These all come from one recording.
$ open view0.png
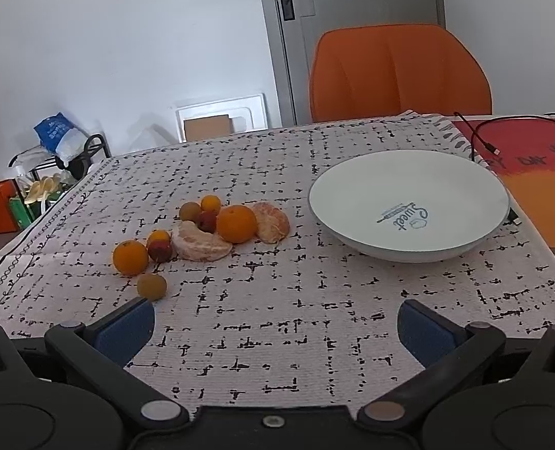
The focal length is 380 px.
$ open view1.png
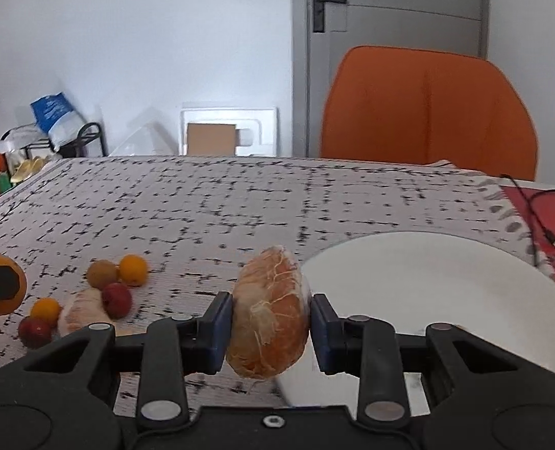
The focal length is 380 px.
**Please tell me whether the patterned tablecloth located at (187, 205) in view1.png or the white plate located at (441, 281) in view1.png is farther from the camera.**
The patterned tablecloth, it's more distant.

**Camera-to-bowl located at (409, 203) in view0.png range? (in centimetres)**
Depth: 40.6 cm.

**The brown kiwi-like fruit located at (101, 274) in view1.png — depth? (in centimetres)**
Approximately 27.4 cm.

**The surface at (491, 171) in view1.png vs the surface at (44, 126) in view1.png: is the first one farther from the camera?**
no

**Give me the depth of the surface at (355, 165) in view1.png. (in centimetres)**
50.5 cm, roughly.

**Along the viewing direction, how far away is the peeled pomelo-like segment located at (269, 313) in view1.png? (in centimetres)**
Its depth is about 12.3 cm.

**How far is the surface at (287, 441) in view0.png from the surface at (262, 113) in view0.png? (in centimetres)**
~191.0 cm

